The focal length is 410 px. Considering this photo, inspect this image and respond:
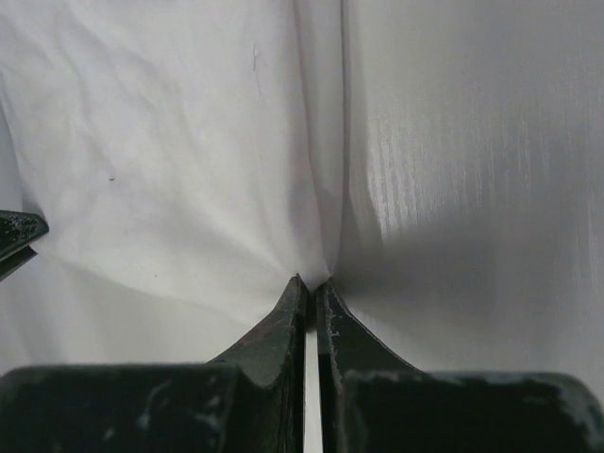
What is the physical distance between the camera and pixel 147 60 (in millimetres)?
167

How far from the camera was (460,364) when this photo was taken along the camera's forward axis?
4.83 inches

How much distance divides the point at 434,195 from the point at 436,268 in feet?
0.072

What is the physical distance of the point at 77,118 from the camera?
217mm

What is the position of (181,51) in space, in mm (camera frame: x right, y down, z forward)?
(-44, -64, 152)

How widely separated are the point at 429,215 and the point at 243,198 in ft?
0.226

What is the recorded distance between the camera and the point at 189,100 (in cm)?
15.6

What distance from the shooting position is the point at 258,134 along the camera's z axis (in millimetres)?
138

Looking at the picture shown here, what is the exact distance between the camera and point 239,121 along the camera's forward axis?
14.3 cm

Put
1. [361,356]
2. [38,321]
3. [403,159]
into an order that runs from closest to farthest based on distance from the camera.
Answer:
1. [361,356]
2. [403,159]
3. [38,321]

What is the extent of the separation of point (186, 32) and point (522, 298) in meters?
0.141

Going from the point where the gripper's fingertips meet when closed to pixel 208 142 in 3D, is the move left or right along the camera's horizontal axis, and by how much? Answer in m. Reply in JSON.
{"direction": "left", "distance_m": 0.040}

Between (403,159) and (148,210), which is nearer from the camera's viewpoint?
(403,159)

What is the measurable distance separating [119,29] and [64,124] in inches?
3.07

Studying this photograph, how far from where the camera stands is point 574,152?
89 millimetres

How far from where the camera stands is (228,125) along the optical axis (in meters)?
0.146

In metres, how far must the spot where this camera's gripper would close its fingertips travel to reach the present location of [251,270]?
0.028

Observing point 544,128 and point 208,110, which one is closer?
point 544,128

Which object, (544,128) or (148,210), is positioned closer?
(544,128)

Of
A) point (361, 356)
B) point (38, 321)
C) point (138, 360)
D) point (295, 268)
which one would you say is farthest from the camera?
point (38, 321)

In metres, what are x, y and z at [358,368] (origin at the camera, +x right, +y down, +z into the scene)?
(0.010, 0.025, 0.072)

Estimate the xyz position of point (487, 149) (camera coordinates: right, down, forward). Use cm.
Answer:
(4.7, -2.0, 10.1)

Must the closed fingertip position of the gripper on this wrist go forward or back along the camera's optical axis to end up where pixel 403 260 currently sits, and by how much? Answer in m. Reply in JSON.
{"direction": "back", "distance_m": 0.023}

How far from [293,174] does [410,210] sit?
39 mm

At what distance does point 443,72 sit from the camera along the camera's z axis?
0.337ft

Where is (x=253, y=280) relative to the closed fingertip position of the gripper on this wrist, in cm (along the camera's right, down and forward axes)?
(-2.4, 0.0, 1.3)
